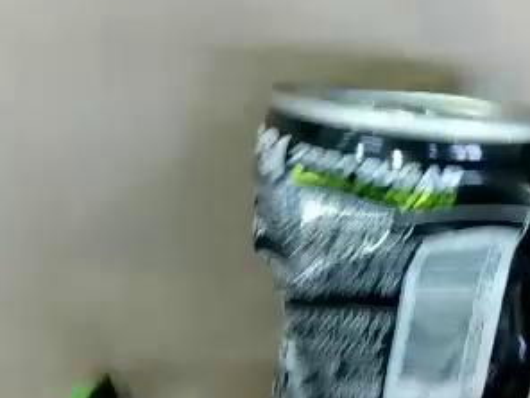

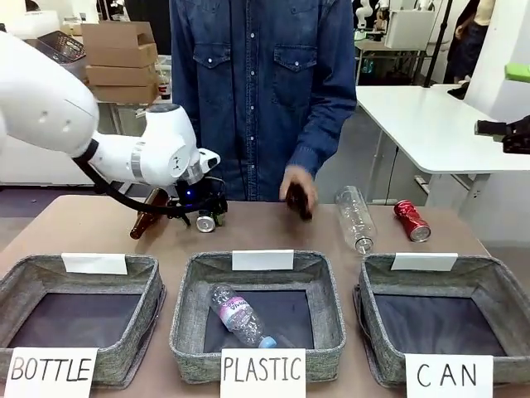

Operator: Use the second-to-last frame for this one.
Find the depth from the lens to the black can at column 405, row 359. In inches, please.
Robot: 3.8 inches
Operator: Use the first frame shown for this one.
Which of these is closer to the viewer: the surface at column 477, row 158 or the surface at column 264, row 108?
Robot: the surface at column 477, row 158
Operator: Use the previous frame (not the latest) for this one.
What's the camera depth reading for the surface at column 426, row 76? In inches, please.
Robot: 5.1 inches
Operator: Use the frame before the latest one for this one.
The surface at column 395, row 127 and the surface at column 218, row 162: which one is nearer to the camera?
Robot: the surface at column 395, row 127
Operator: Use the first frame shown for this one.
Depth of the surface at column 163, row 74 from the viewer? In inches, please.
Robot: 4.8 inches
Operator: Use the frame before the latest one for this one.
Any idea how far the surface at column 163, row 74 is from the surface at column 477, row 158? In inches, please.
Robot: 2.5 inches
